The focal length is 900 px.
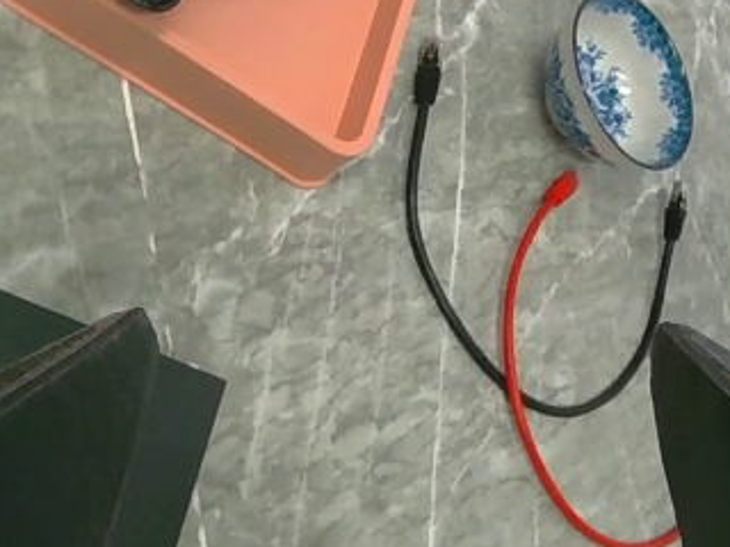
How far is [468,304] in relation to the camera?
496mm

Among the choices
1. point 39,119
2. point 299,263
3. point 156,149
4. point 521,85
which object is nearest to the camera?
point 39,119

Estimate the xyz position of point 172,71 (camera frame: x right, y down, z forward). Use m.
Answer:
(-0.082, -0.087, 0.388)

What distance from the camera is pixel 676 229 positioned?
23.36 inches

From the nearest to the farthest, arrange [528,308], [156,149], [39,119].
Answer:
[39,119]
[156,149]
[528,308]

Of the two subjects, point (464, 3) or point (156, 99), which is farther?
point (464, 3)

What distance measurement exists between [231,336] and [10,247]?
3.94 inches

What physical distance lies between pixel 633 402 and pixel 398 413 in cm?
19.3

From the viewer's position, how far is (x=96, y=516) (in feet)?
0.436

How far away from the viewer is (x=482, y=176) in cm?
52.2

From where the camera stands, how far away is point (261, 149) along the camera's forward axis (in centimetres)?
42.4

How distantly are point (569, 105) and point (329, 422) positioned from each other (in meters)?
0.239

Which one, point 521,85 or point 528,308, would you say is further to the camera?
point 521,85

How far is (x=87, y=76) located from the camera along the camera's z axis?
0.387m

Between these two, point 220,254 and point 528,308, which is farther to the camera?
point 528,308

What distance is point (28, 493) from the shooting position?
11.1 cm

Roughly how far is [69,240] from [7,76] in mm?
71

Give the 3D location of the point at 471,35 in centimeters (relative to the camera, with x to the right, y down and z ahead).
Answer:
(6.6, -14.7, 54.1)

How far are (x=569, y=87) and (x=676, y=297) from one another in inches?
7.56

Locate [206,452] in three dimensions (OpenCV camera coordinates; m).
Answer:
(-0.066, 0.075, 0.388)

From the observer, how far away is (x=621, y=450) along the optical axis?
0.551 metres

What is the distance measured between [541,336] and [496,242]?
0.063 m

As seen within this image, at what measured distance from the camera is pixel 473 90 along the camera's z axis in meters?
0.533
